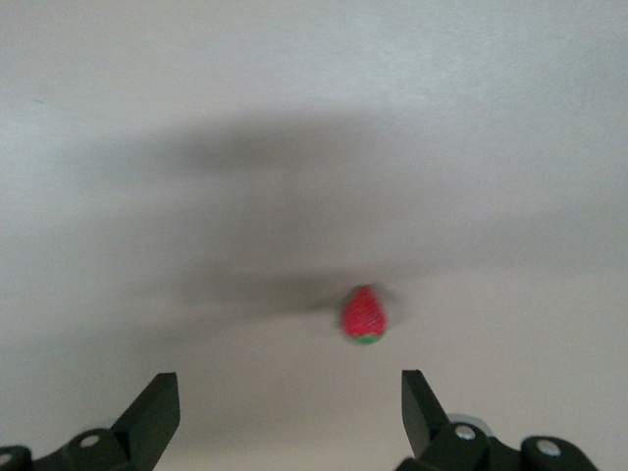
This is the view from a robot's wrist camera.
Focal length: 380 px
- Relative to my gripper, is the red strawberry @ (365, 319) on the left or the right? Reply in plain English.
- With the gripper as reference, the red strawberry @ (365, 319) sits to the right.
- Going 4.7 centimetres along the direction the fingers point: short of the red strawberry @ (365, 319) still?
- Yes
